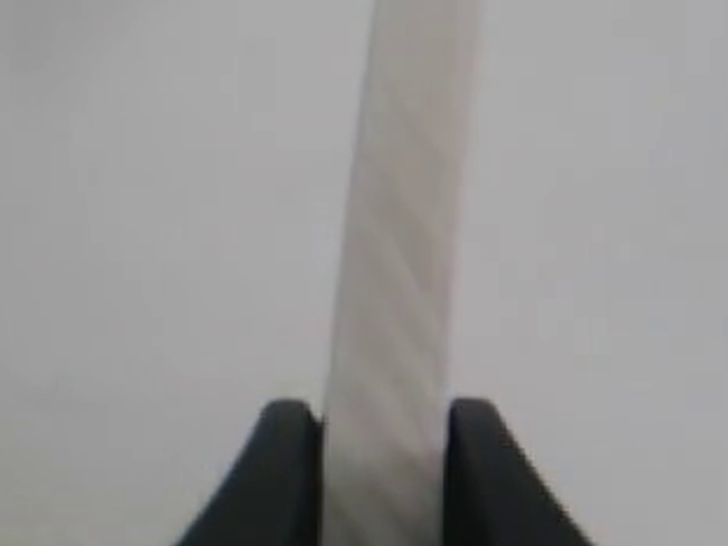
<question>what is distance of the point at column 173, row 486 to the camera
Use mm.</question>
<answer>around 752 mm</answer>
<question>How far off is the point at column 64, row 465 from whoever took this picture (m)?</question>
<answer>around 0.743 m</answer>
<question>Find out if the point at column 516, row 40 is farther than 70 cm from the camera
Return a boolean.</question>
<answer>false</answer>
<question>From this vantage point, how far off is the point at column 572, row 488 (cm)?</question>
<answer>around 73.7 cm</answer>
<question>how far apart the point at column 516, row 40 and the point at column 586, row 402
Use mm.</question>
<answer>around 251 mm</answer>
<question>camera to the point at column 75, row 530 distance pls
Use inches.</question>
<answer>around 31.0 in</answer>
